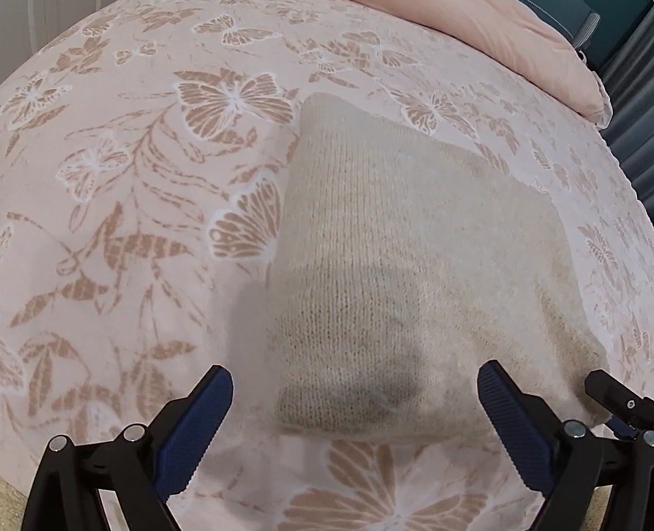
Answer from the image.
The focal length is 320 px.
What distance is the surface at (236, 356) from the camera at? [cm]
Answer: Somewhere near 17 cm.
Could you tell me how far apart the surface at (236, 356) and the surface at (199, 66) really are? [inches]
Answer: Looks like 13 in.
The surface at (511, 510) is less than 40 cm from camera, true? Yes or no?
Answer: yes
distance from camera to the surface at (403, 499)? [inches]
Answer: Depth: 6 in.
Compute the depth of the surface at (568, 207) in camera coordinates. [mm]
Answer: About 422 mm from the camera.
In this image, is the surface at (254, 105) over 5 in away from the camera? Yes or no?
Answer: yes
